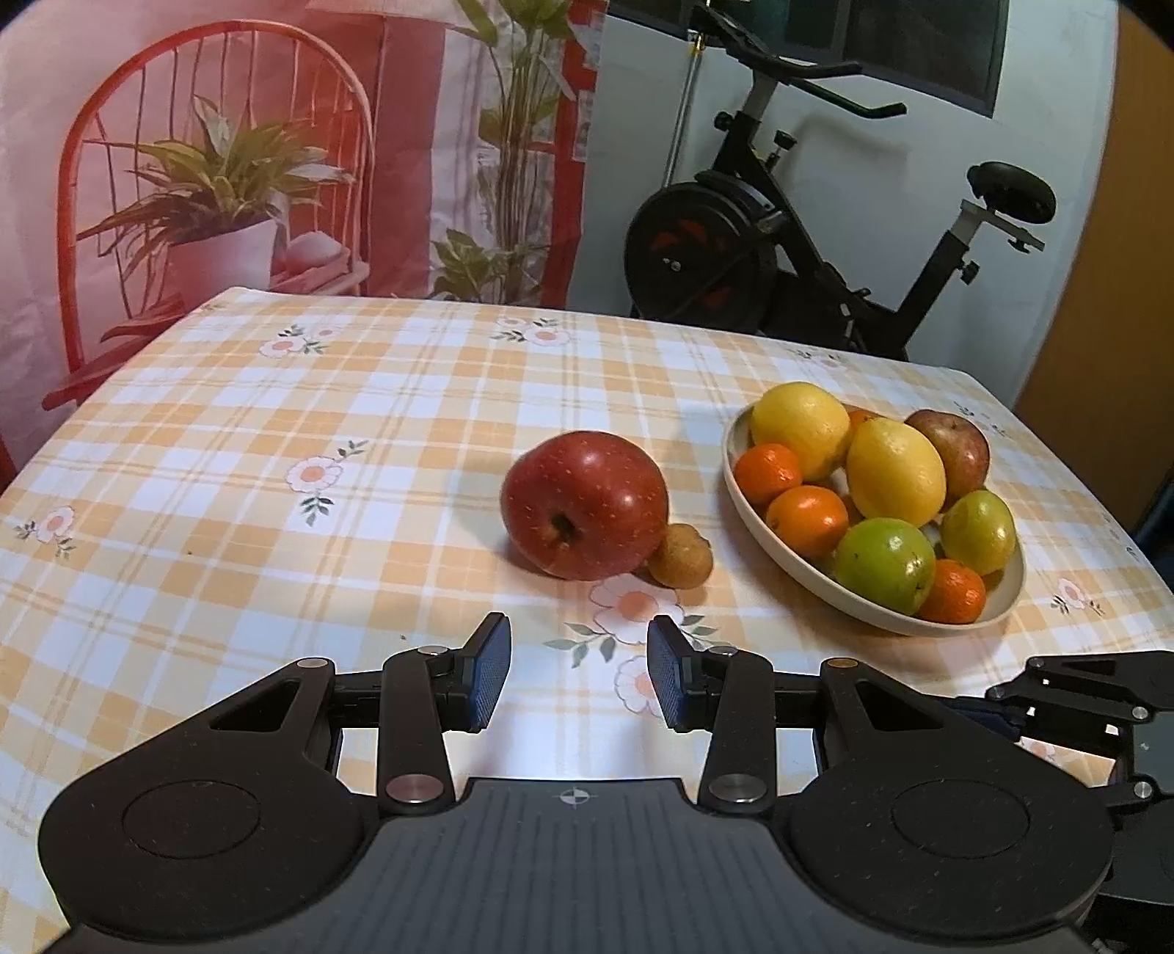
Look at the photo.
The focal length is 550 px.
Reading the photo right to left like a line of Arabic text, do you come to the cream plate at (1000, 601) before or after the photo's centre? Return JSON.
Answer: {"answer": "before"}
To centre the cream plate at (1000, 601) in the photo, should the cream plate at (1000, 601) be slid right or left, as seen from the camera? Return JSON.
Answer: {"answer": "left"}
